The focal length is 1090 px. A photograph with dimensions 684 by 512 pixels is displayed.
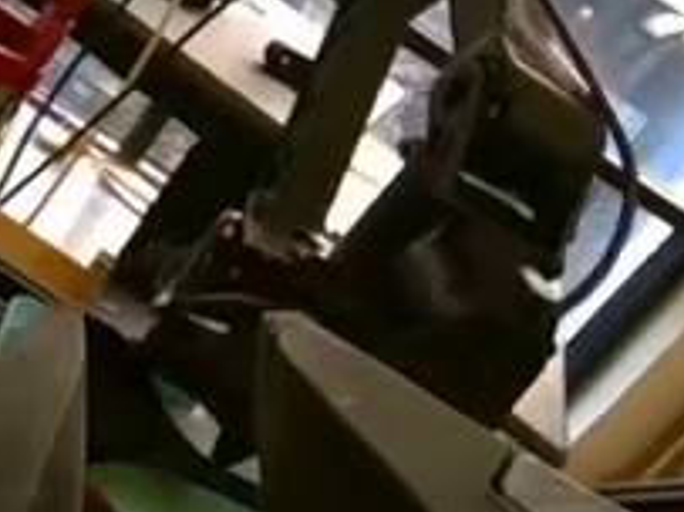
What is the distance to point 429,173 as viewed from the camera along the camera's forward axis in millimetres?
588

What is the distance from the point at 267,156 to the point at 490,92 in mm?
476

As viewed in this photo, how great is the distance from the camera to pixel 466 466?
7.8cm

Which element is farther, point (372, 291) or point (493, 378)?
point (372, 291)

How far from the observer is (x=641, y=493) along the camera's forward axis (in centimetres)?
75.9

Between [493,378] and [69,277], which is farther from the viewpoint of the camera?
[69,277]

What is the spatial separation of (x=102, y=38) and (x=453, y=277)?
0.571 meters

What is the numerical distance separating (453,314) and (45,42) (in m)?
0.247

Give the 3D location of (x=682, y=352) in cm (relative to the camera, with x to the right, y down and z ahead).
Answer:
(98.1, 27.8, 366.5)

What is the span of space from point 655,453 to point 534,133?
3.369 m

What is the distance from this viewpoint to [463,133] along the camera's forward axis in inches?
22.39

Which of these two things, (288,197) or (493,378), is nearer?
(493,378)

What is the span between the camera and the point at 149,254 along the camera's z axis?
0.909 m

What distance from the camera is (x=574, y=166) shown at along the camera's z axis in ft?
1.829

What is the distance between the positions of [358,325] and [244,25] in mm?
678

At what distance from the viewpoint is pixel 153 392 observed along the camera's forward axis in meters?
0.709

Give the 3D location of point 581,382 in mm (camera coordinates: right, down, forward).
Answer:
(735, 400, 3875)

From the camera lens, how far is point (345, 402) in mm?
87

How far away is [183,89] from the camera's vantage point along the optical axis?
3.331 ft

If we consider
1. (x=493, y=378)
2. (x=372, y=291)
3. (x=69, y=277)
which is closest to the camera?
(x=493, y=378)

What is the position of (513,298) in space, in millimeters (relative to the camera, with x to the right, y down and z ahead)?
(74, 18, 536)

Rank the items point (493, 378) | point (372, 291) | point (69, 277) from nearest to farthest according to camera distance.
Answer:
point (493, 378)
point (372, 291)
point (69, 277)

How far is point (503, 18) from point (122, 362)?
0.313m
